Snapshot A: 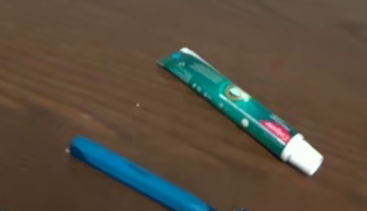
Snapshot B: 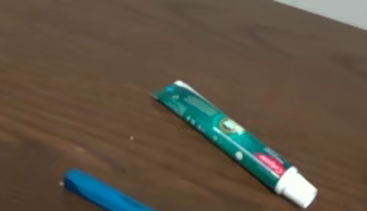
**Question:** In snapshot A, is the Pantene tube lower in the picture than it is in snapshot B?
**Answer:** no

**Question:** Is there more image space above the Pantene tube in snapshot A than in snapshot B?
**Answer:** no

